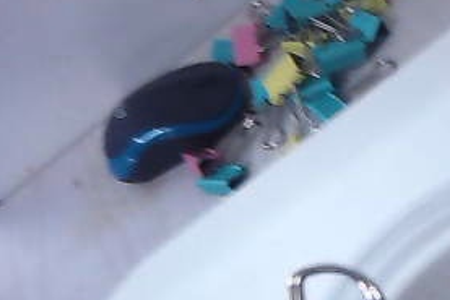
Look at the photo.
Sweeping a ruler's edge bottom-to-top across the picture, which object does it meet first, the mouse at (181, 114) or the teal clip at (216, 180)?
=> the teal clip
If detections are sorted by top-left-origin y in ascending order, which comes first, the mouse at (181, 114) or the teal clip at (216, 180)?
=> the mouse
